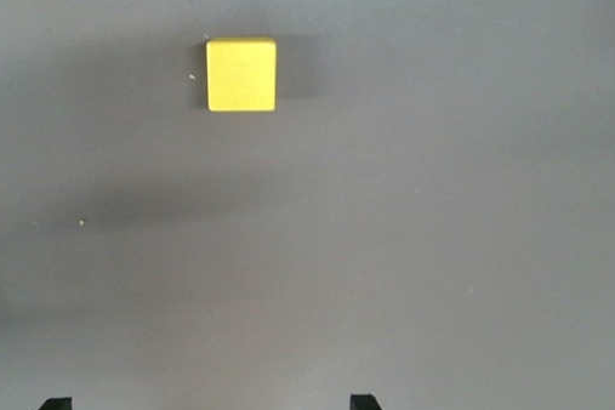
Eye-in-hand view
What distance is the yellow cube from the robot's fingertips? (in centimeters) 25.2
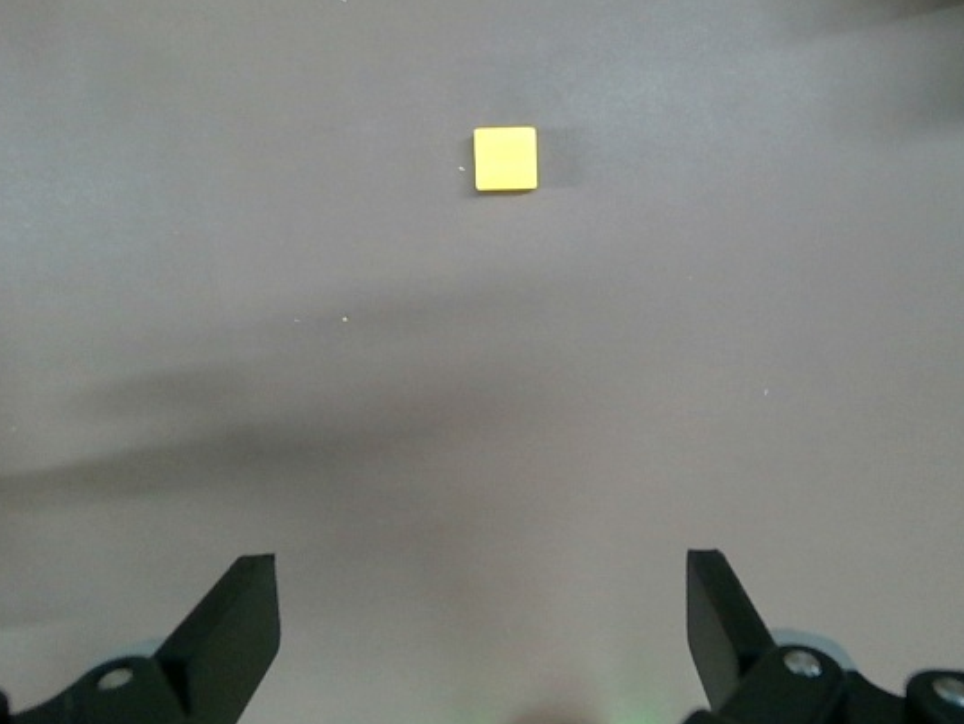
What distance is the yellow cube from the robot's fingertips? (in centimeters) 44.3
